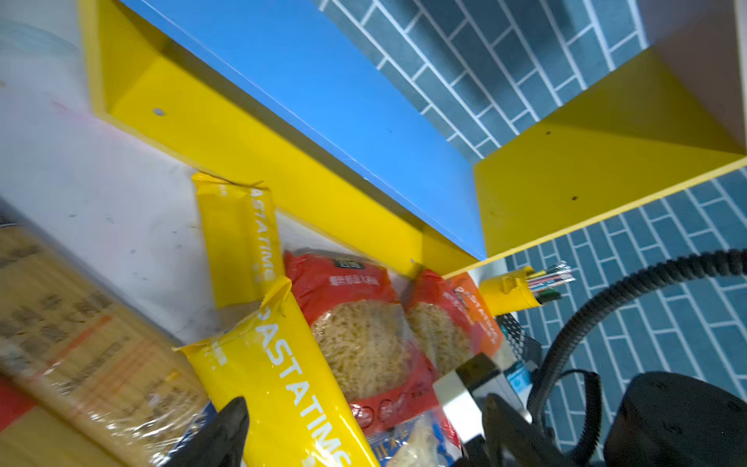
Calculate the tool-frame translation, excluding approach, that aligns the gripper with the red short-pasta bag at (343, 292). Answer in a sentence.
The in-plane displacement from the gripper axis to the red short-pasta bag at (343, 292) amounts to 2.1 centimetres to the left and 9.7 centimetres down.

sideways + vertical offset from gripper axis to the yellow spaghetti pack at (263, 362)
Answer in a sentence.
The gripper should go 7.2 centimetres to the left and 6.4 centimetres down.

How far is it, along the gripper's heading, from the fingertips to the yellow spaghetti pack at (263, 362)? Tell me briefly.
7.9 centimetres from the fingertips.

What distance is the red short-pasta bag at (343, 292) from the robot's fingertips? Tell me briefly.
About 23.1 centimetres straight-line.

